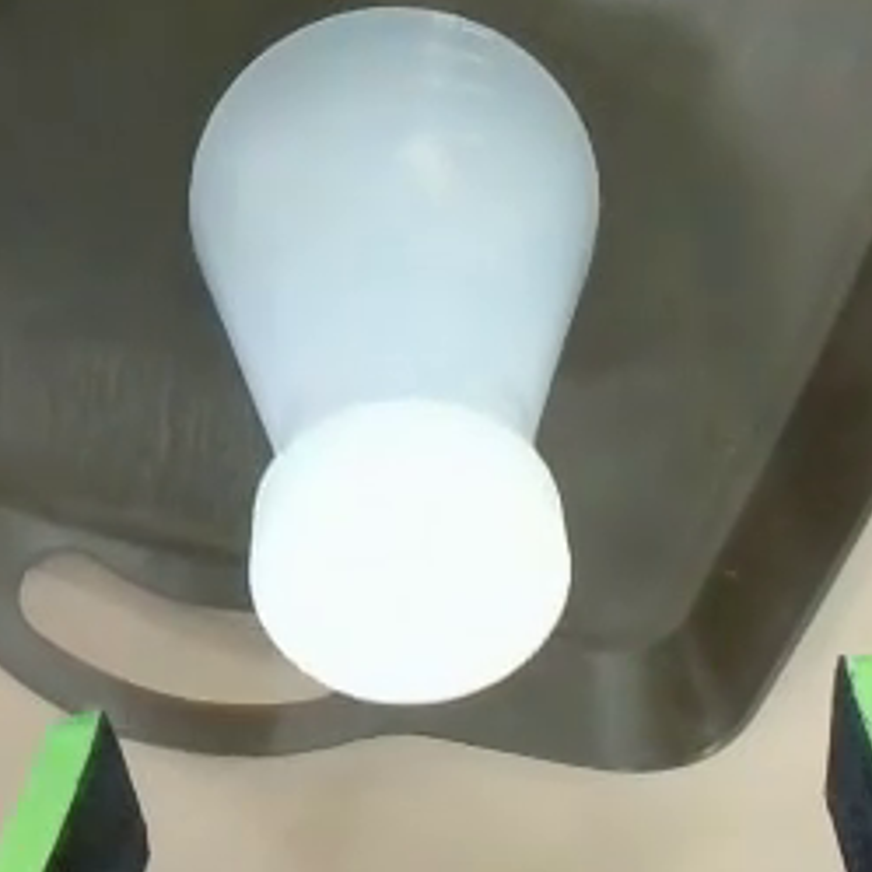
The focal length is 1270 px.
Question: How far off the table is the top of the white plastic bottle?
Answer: 0.147 m

